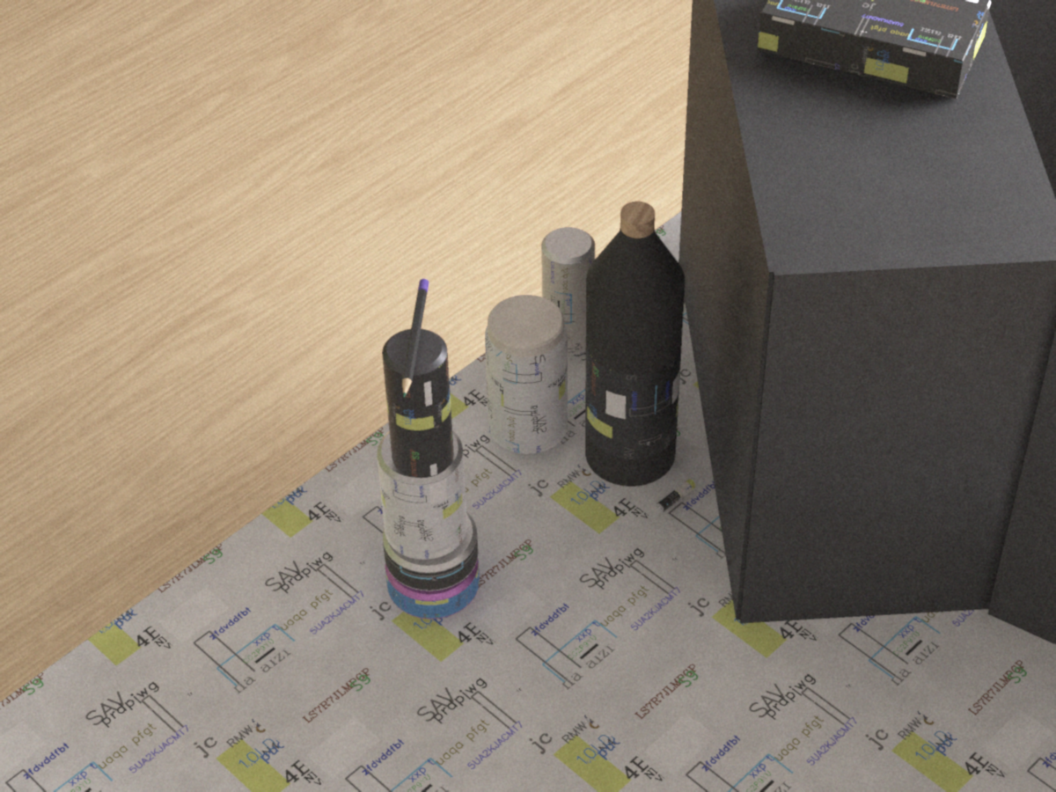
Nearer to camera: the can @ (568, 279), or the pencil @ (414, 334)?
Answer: the pencil
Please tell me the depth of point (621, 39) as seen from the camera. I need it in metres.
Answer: 3.85 meters
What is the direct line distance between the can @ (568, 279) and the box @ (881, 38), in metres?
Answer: 0.45 meters
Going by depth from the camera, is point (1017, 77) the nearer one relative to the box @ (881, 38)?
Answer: no
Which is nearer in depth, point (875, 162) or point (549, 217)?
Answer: point (875, 162)
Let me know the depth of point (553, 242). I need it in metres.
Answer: 2.03 meters
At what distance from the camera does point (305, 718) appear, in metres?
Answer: 1.82 meters
